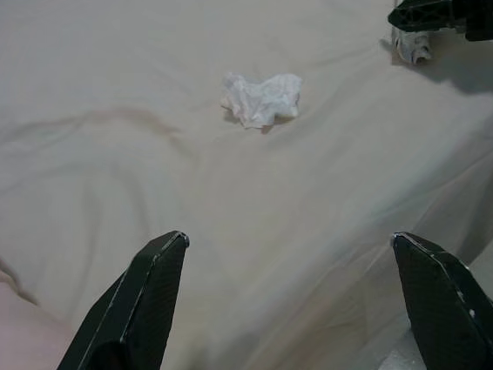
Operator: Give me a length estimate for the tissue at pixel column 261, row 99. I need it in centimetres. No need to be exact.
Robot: 7 centimetres, roughly.
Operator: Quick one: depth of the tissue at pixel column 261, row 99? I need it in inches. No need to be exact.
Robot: Looks like 13 inches.
